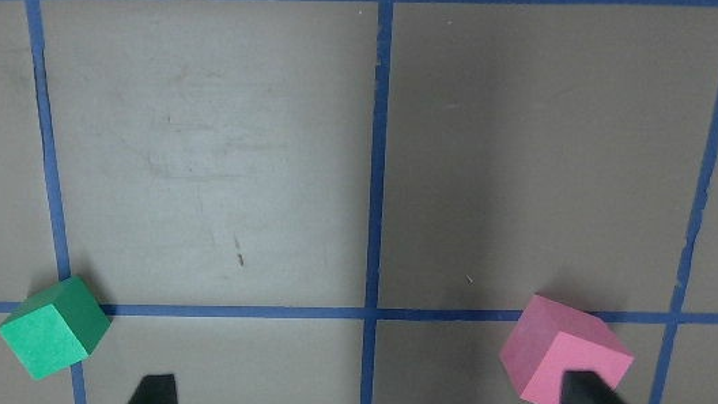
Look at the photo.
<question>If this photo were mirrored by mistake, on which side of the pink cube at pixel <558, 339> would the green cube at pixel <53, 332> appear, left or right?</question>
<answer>right</answer>
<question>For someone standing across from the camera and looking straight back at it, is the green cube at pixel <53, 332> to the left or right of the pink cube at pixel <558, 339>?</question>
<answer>right</answer>
